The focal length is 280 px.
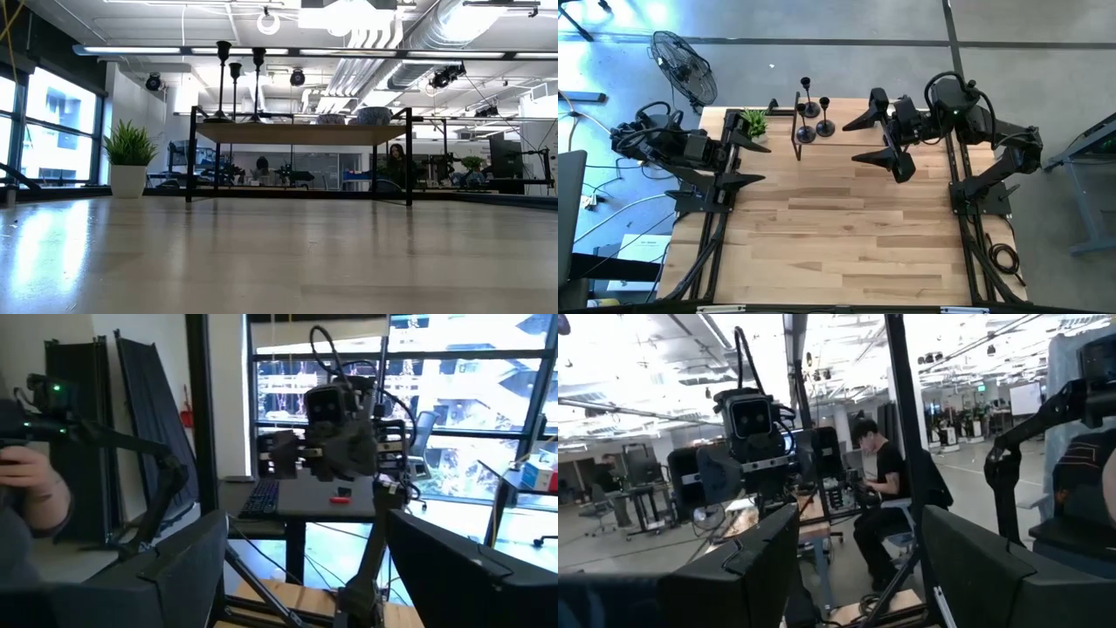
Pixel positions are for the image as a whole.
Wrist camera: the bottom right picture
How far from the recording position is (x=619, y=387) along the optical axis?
483.9 cm

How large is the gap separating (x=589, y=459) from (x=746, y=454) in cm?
665.2

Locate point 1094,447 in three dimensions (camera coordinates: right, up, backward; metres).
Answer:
(1.621, 0.170, -1.776)

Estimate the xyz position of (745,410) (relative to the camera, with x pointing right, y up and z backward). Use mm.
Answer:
(-110, 74, -332)

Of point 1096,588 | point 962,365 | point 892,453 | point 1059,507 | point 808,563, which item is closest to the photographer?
point 1096,588

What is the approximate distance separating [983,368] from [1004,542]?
6.83m

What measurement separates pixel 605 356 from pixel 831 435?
18.152 ft

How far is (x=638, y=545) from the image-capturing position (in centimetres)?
471.2

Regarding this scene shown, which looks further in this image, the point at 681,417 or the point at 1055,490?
the point at 681,417

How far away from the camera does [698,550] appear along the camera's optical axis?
13.270 feet

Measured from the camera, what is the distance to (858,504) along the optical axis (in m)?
2.12

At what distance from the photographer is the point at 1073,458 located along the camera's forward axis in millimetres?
1893

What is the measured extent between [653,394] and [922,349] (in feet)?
16.93

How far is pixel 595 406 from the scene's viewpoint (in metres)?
4.93

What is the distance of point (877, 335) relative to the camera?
4950 mm

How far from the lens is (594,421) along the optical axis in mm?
5151
